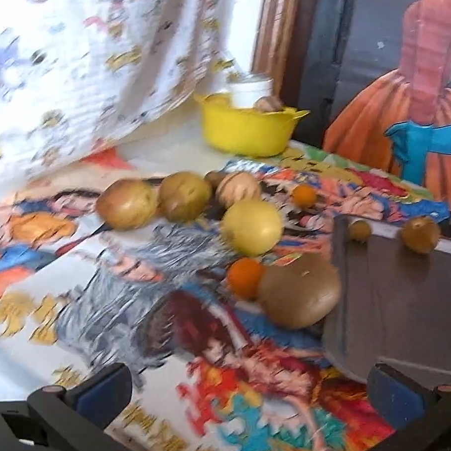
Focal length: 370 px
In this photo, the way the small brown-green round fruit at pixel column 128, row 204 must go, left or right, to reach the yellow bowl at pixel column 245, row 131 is right.
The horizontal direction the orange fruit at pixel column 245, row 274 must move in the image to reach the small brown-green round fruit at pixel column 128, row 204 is left.
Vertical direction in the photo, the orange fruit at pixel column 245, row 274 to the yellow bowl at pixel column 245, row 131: up.
